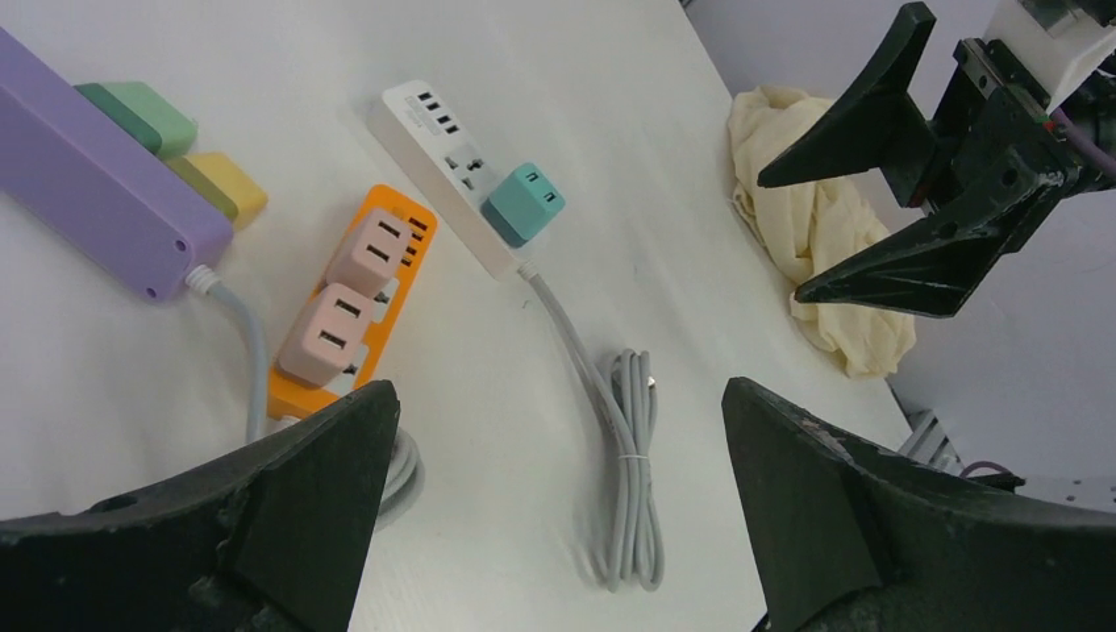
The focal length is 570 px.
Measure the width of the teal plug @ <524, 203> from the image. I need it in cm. I'd say 5.3 cm.
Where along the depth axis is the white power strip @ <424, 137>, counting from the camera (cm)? 40.4 cm from the camera.
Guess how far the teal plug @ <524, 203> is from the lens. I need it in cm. 38.4 cm from the camera.
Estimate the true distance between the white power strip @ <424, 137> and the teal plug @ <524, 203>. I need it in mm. I get 91 mm.
